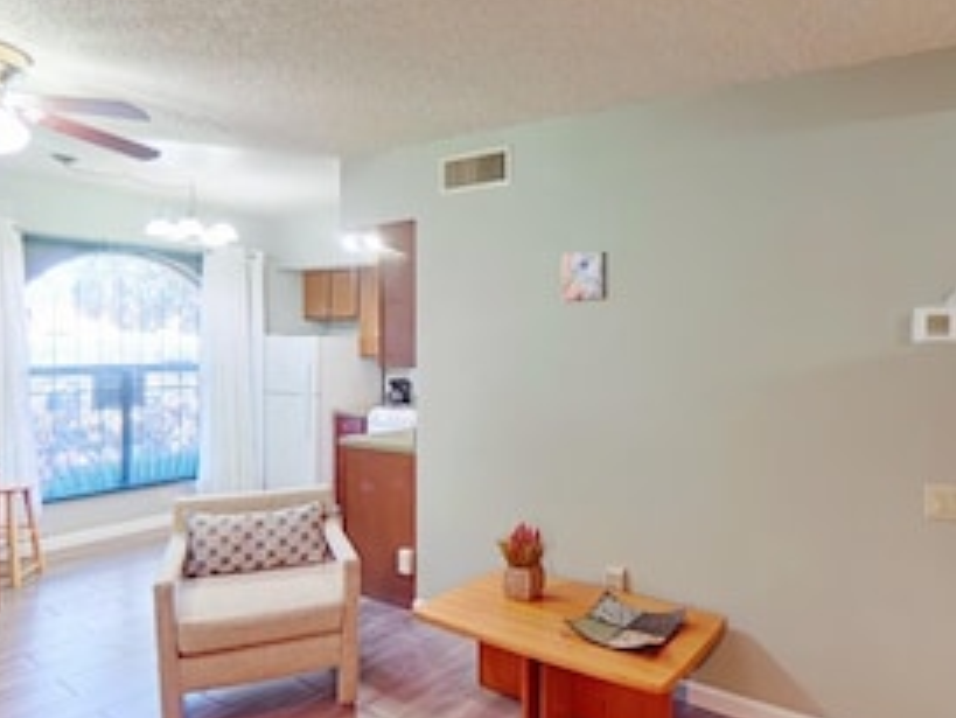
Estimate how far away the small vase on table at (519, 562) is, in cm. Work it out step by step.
Edge pixels: (520, 522), (528, 602)
Physical span ≈ 32.8 cm
Span in the image = √((528 - 520)² + (602 - 522)²) = 80 px
Focal length ≈ 760 px
Depth = focal length × physical span / span in the image = 760 × 32.8 / 80 = 311.6 cm
